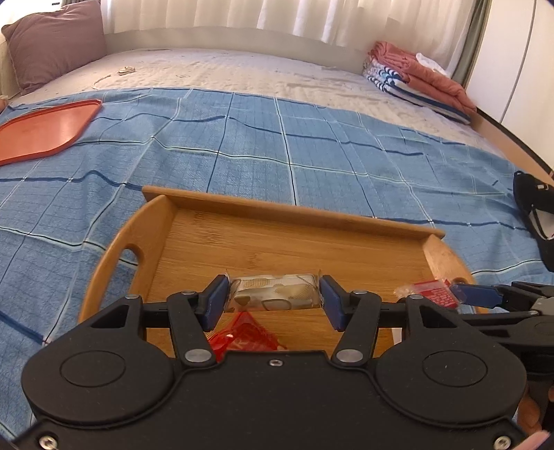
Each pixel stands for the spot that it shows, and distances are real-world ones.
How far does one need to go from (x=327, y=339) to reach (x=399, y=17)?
5.285 feet

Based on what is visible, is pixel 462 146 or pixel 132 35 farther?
pixel 132 35

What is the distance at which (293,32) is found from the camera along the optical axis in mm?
1070

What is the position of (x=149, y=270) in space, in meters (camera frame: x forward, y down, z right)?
(0.194, 0.043, -0.105)

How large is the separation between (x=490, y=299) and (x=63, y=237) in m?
0.406

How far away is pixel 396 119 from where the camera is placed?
2.308 ft

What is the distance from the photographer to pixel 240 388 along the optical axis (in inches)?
1.92

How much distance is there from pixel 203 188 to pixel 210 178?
0.023 metres

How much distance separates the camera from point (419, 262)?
26.4 centimetres

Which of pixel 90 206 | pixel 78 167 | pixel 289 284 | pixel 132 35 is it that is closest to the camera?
pixel 289 284

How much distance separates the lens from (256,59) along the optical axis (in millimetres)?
1020

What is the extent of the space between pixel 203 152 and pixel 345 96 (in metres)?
0.629

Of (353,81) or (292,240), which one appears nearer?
(292,240)

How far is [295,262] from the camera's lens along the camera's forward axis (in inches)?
9.24

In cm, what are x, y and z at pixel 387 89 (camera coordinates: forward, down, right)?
(100.2, -59.3, 51.3)

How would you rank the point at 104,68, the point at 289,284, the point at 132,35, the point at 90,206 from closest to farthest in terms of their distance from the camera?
the point at 289,284 → the point at 90,206 → the point at 104,68 → the point at 132,35

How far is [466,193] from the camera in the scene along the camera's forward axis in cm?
42.1

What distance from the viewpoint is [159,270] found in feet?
0.658

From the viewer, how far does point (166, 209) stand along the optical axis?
0.239 m

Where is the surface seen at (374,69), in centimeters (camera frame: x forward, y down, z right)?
(112.6, -78.3, 51.8)

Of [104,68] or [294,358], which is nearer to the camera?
[294,358]

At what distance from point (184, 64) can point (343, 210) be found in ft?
2.794

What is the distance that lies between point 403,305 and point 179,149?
0.346 meters
